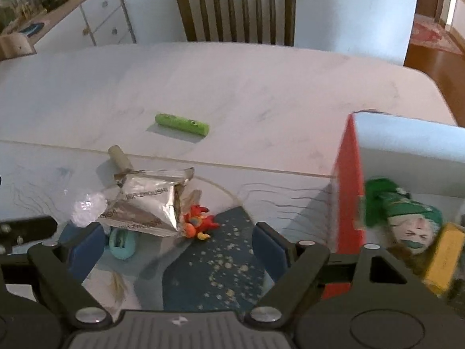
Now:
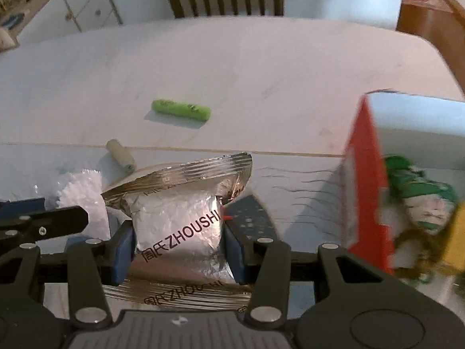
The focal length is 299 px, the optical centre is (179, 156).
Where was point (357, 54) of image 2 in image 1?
[355, 84]
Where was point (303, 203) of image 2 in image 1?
[289, 217]
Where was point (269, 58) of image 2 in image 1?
[270, 83]
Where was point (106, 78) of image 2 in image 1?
[115, 91]
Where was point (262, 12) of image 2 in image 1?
[273, 42]
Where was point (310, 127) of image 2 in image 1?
[303, 148]
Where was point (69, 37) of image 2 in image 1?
[84, 50]
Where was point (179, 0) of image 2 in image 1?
[193, 26]
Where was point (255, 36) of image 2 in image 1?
[259, 63]
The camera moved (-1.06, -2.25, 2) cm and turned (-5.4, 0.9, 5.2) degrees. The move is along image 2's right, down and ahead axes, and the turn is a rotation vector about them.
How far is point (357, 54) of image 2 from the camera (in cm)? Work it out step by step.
Same point in image 1: (355, 84)
Lens distortion: too large to triangulate
Depth ≈ 39.0 cm
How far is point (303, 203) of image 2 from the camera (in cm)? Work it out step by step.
Same point in image 1: (289, 217)
Lens distortion: too large to triangulate
Depth ≈ 29.2 cm
